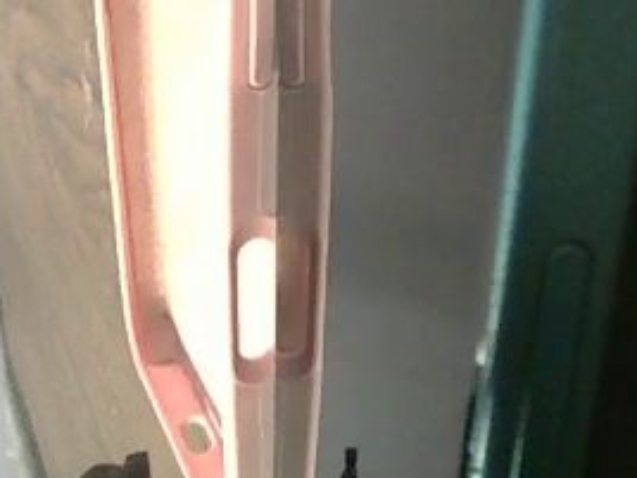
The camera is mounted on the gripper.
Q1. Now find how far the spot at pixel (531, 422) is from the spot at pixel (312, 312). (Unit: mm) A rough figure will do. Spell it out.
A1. Fifty-nine millimetres.

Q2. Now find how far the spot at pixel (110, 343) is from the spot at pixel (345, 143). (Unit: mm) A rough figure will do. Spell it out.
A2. Two hundred twelve millimetres.

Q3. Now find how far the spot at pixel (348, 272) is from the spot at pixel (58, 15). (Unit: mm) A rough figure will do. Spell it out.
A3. Two hundred seven millimetres.

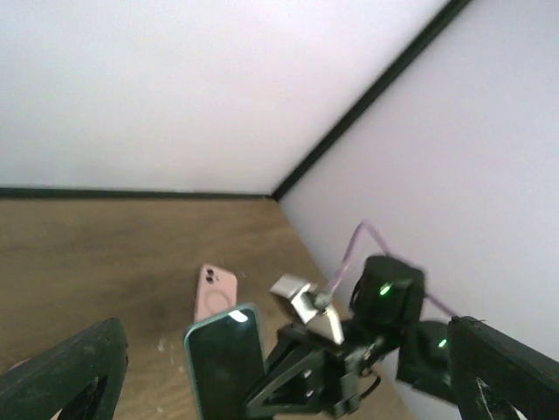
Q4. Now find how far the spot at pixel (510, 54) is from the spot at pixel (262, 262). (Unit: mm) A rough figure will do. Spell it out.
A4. Six hundred eighty-four millimetres.

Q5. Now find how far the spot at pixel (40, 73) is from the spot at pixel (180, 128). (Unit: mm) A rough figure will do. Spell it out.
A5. Two hundred thirty-seven millimetres.

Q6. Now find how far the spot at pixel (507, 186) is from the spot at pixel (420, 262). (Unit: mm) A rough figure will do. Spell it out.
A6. Two hundred forty-seven millimetres.

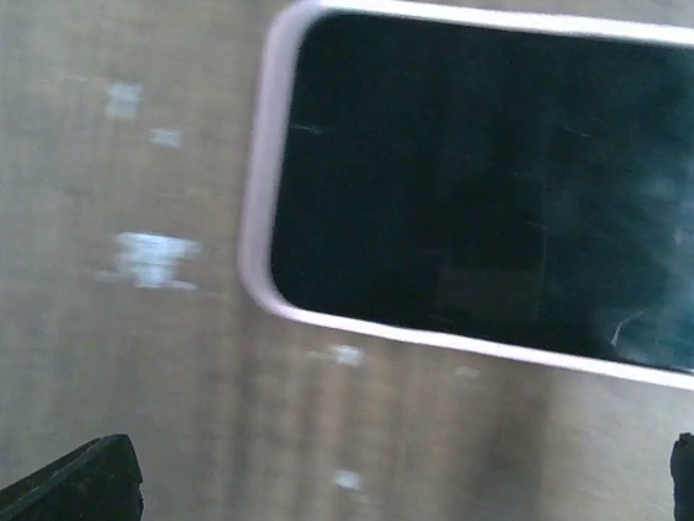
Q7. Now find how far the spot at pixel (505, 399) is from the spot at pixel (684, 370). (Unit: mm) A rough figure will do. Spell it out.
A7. Forty-two millimetres.

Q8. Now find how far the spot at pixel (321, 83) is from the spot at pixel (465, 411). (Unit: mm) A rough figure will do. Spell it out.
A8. Eighty-nine millimetres.

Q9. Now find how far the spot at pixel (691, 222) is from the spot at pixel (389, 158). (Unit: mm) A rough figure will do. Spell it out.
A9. Seventy-two millimetres.

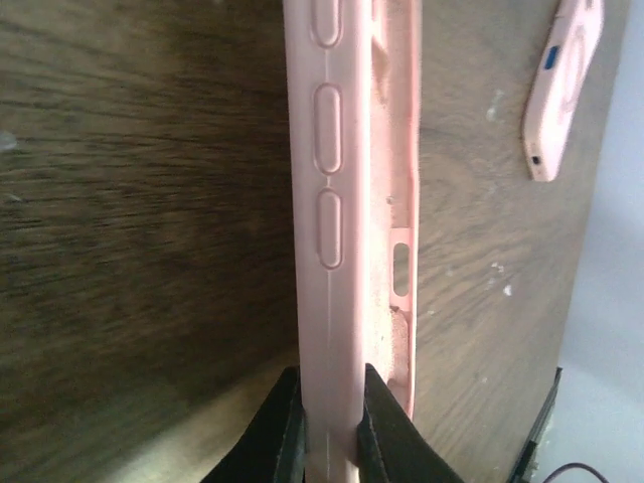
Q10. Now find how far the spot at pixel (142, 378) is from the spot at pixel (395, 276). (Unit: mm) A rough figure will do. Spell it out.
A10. Eighty-five millimetres.

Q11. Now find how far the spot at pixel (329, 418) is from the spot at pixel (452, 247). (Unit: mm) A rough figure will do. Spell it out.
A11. One hundred forty-three millimetres.

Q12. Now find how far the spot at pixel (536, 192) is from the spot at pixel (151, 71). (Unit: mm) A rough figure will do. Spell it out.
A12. Three hundred fifteen millimetres.

